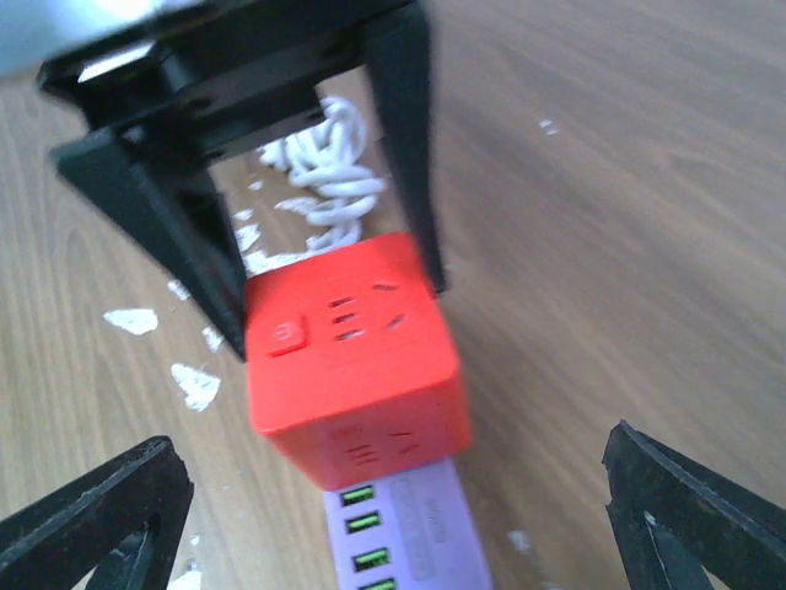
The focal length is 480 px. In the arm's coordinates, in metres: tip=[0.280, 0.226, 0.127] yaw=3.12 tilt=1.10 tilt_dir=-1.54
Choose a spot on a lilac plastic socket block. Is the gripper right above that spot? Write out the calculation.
Lilac plastic socket block: at (426, 535)
Spot straight below the gripper: (426, 540)
Offset right in the picture ~ 0.000 m
Offset up in the picture ~ 0.001 m
Picture right, in the arm's axes = (cos(yaw), sin(yaw)) = (cos(3.12), sin(3.12)) = (-1.000, 0.022)
Picture up, in the arm's axes = (-sin(yaw), cos(yaw)) = (-0.022, -1.000)
Move = offset right * picture right + offset up * picture up = 0.000 * (-1.000, 0.022) + 0.001 * (-0.022, -1.000) = (0.000, -0.001) m
Goal = tip + move = (0.280, 0.226) + (0.000, -0.001) = (0.280, 0.225) m
Length of the move = sqrt(0.000**2 + (-0.001)**2) = 0.001 m
Lined up (within 0.02 m)? 0.001 < 0.02, so yes
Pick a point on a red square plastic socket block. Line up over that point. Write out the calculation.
Red square plastic socket block: at (356, 390)
Spot straight below the gripper: (426, 540)
Offset right in the picture ~ -0.014 m
Offset up in the picture ~ 0.027 m
Picture right, in the arm's axes = (cos(yaw), sin(yaw)) = (cos(3.12), sin(3.12)) = (-1.000, 0.022)
Picture up, in the arm's axes = (-sin(yaw), cos(yaw)) = (-0.022, -1.000)
Move = offset right * picture right + offset up * picture up = -0.014 * (-1.000, 0.022) + 0.027 * (-0.022, -1.000) = (0.013, -0.027) m
Goal = tip + move = (0.280, 0.226) + (0.013, -0.027) = (0.293, 0.199) m
Length of the move = sqrt(0.013**2 + (-0.027)**2) = 0.030 m
Lined up to begin with (within 0.02 m)? 0.030 >= 0.02, so no
